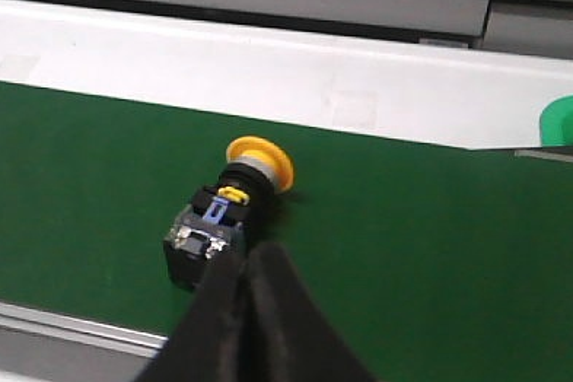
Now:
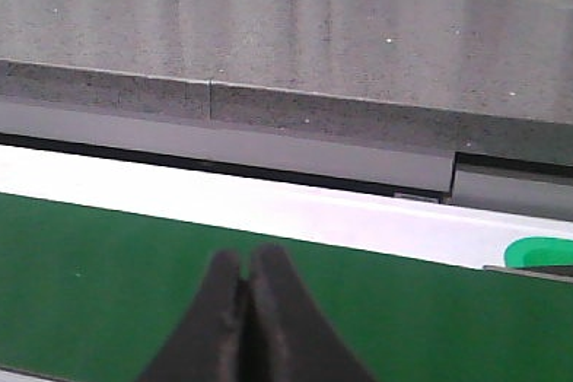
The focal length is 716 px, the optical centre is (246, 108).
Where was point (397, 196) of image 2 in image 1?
[422, 42]
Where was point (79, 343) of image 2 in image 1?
[71, 268]
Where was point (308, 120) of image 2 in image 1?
out of view
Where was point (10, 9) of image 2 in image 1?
out of view
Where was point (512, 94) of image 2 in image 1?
out of view
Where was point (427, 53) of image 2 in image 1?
out of view
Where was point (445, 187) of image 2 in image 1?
[477, 30]
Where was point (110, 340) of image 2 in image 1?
[104, 263]
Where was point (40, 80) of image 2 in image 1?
out of view
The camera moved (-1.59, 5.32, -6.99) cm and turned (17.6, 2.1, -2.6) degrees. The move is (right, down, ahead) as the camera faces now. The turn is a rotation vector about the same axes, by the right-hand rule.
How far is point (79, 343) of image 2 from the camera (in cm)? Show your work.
In image 1: (71, 268)
Lens distortion: small
Corrected for the turn = (71, 268) rotated by (-17.6, -2.1, 2.6) degrees = (5, 517)
Parallax in y = 517 - 343 = 174 px
Pixels from centre = 517 - 108 = 409 px
Depth = (focal length · move down - pixels from centre · move ahead) / parallax = (716 · 5.32 - 409 · (-6.99)) / 174 = (3809.12 - (-2858.91)) / 174 = 6668.03 / 174 = 38.3 cm
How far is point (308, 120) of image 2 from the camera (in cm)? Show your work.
In image 1: out of view, so can't triangulate
Depth ≈ 64.5 cm
